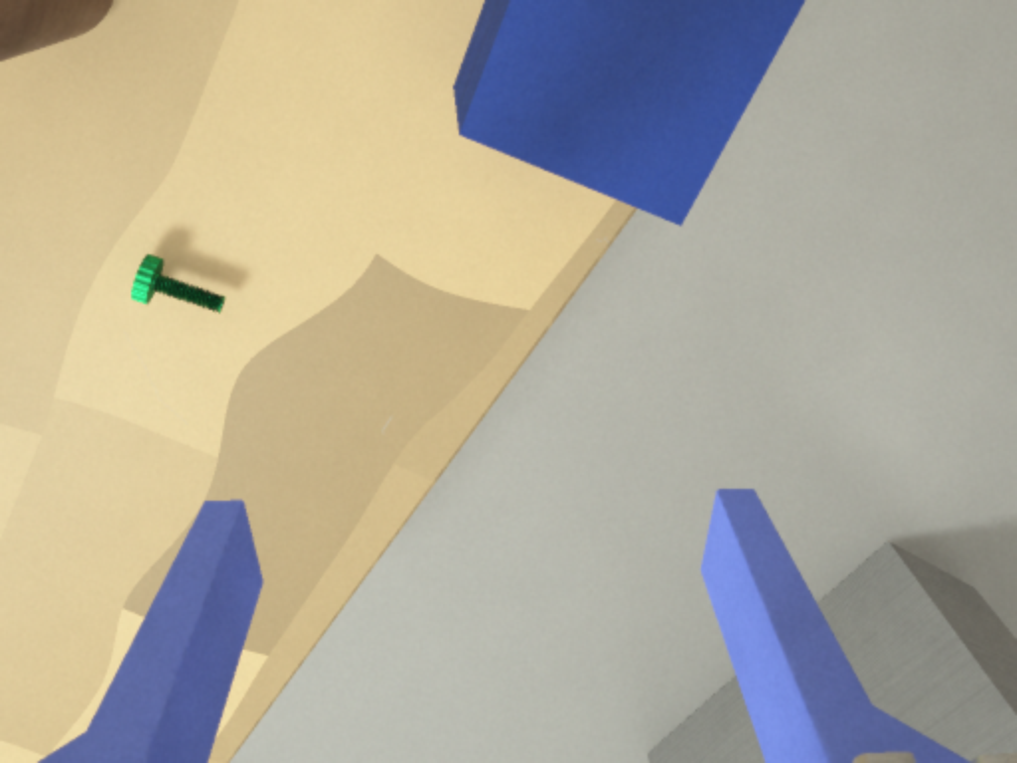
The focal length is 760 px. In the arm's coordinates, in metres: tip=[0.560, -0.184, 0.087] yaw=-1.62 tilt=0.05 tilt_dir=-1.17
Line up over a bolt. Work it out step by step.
Bolt: pixel (169, 287)
Going straight down, the gripper lands at: (460, 263)
Error right in the image ≈ -0.086 m
Error up in the image ≈ -0.001 m
Image right, in the arm's axes = (cos(yaw), sin(yaw)) = (cos(-1.62), sin(-1.62)) = (-0.049, -0.999)
Image up, in the arm's axes = (-sin(yaw), cos(yaw)) = (0.999, -0.049)
Move = error right × image right + error up × image up = -0.086 × (-0.049, -0.999) + (-0.001) × (0.999, -0.049) = (0.003, 0.086) m
Target = tip + move = (0.560, -0.184) + (0.003, 0.086) = (0.563, -0.098) m
Distance to move = √(0.003² + 0.086²) = 0.086 m
Lined up before the move (within 0.02 m)? 0.086 ≥ 0.02, so no
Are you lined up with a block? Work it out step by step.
Block: pixel (618, 88)
Going straight down, the gripper lands at: (460, 263)
Error right in the image ≈ 0.033 m
Error up in the image ≈ 0.061 m
Image right, in the arm's axes = (cos(yaw), sin(yaw)) = (cos(-1.62), sin(-1.62)) = (-0.049, -0.999)
Image up, in the arm's axes = (-sin(yaw), cos(yaw)) = (0.999, -0.049)
Move = error right × image right + error up × image up = 0.033 × (-0.049, -0.999) + 0.061 × (0.999, -0.049) = (0.059, -0.036) m
Target = tip + move = (0.560, -0.184) + (0.059, -0.036) = (0.619, -0.220) m
Distance to move = √(0.059² + (-0.036)²) = 0.069 m
Lined up (within 0.02 m)? 0.069 ≥ 0.02, so no
